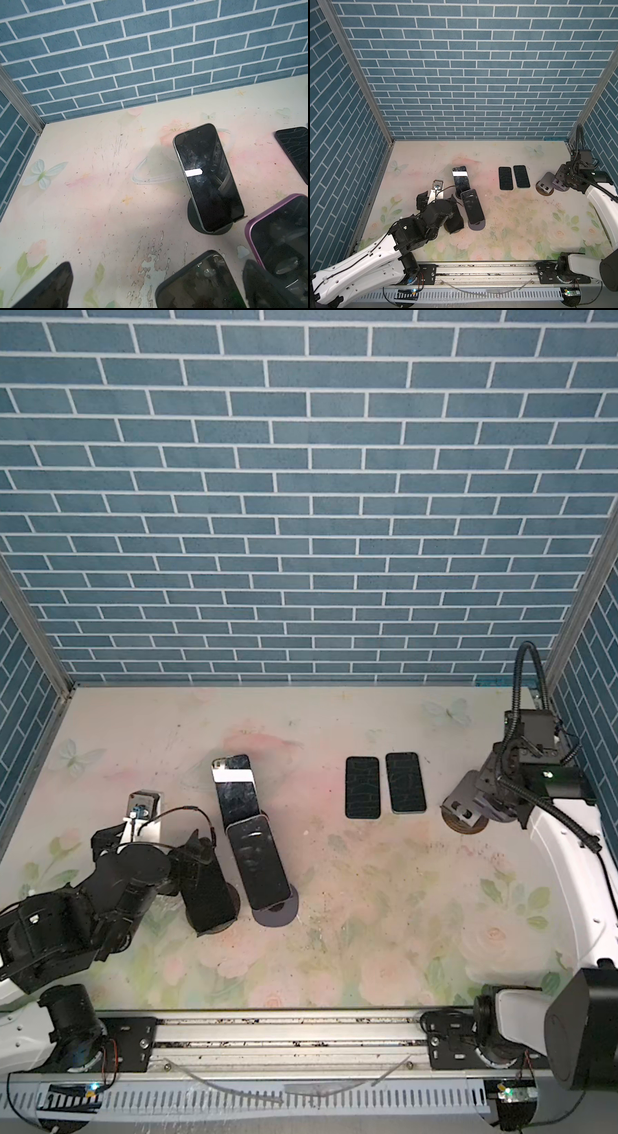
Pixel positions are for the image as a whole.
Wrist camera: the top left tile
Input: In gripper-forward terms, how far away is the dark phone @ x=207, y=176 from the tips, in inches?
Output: approx. 6.6 inches
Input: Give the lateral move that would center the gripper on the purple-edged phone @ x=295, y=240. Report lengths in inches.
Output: 5.2 inches to the right
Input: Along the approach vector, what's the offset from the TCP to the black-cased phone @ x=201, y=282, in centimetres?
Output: approx. 3.4 centimetres
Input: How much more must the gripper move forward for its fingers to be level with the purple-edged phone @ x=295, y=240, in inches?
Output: approx. 2.1 inches
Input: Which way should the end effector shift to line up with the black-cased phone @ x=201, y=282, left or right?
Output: right
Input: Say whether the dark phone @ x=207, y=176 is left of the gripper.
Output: no
